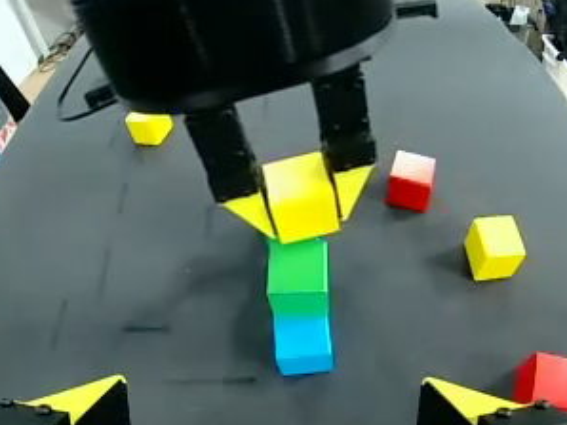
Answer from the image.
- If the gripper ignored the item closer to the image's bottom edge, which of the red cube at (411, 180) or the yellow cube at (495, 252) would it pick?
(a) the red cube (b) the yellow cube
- (a)
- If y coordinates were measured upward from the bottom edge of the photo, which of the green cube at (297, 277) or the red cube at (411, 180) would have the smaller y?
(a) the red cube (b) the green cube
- (b)
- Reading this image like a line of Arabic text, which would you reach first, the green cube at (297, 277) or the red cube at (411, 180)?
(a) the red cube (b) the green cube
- (a)
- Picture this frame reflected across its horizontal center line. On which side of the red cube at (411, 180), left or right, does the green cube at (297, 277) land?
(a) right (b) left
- (b)
